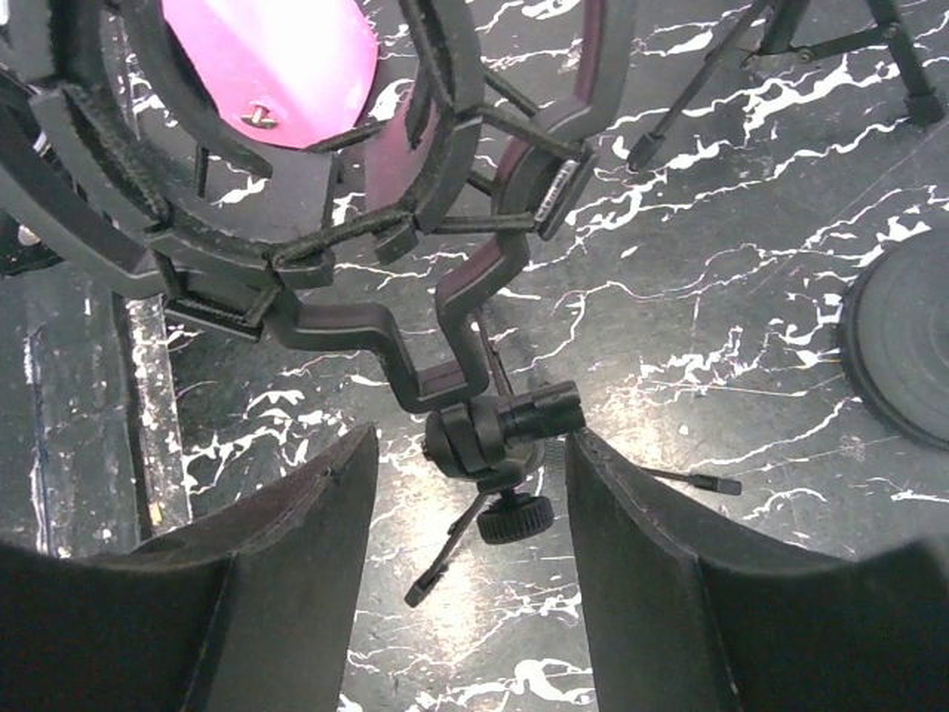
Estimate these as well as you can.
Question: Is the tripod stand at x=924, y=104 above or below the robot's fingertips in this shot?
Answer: above

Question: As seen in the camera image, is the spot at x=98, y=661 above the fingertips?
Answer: no

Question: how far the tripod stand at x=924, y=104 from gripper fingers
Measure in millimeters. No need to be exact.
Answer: 317 mm

